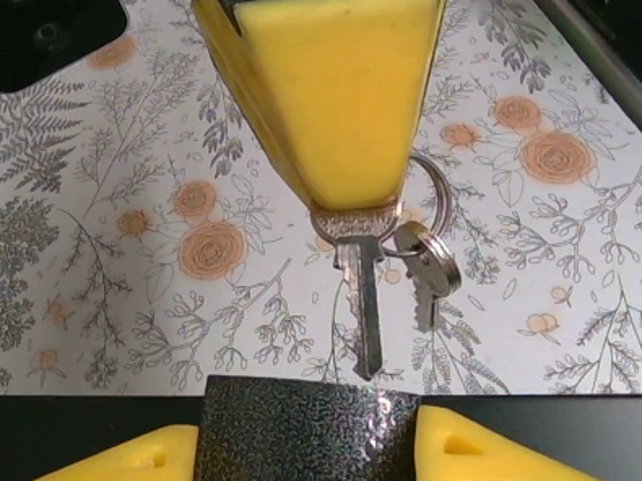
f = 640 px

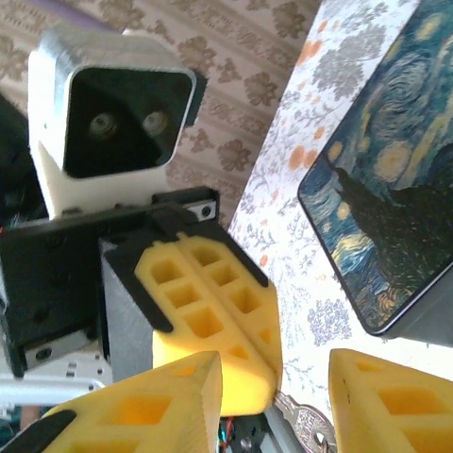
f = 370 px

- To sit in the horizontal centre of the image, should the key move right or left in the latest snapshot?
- left
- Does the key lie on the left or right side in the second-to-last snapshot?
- right
